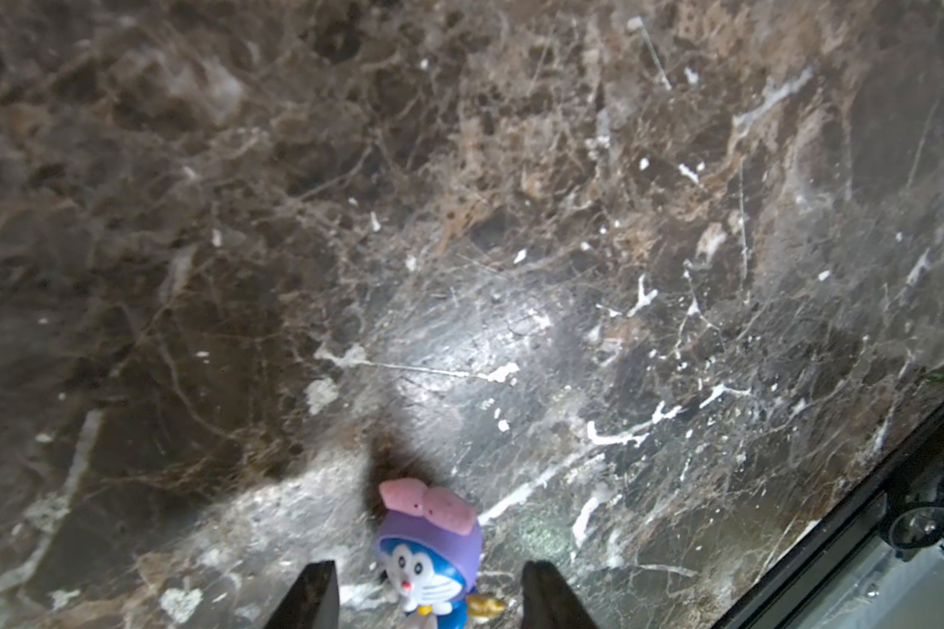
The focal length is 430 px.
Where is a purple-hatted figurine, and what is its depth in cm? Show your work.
Pixel: (430, 537)
Edges: (387, 574), (481, 547)
Apparent size = √((481 - 387)² + (574 - 547)²) = 98 px
Actual size ≈ 2.7 cm
Depth = focal length · actual size / apparent size = 430 · 2.7 / 98 = 11.8 cm
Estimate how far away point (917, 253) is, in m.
0.21
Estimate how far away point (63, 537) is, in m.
0.10
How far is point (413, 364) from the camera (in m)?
0.12
